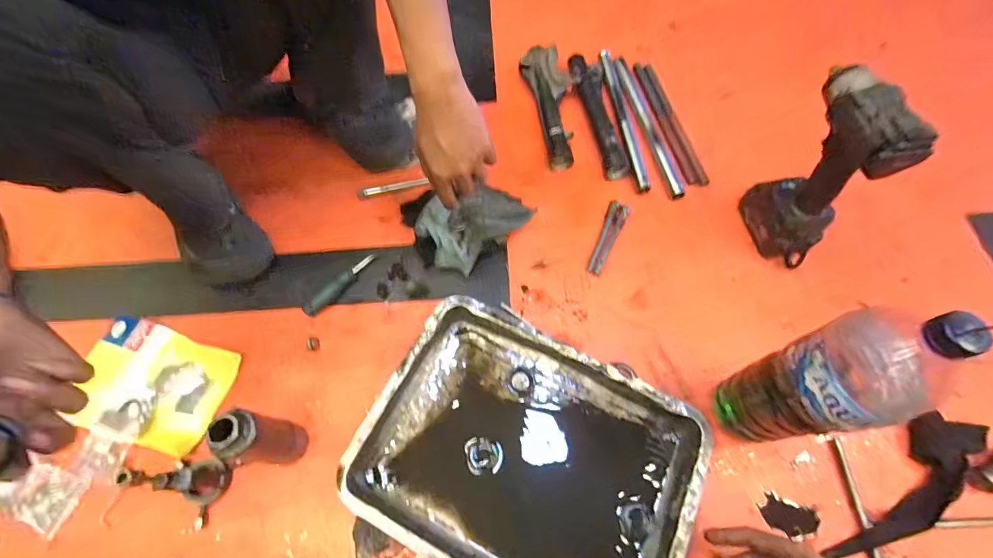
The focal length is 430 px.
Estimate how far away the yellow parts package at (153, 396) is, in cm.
59.0
